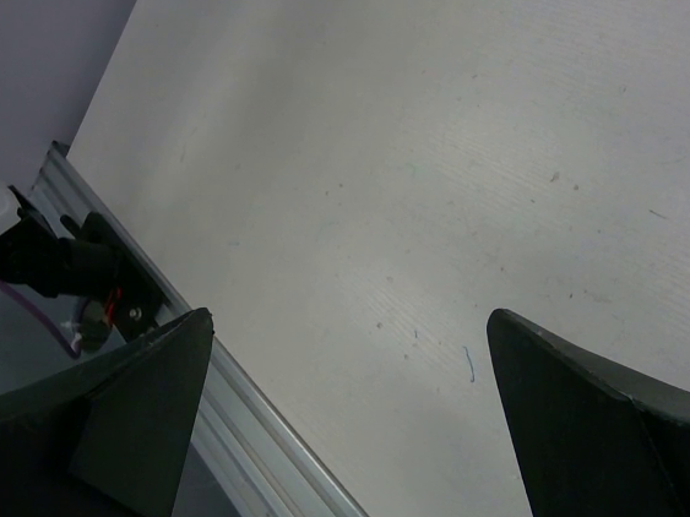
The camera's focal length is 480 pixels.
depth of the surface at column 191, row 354 13.1 cm.
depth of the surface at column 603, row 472 8.1 cm.
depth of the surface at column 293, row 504 37.9 cm.
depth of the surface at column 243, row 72 50.7 cm.
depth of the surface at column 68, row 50 67.8 cm.
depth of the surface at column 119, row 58 67.1 cm.
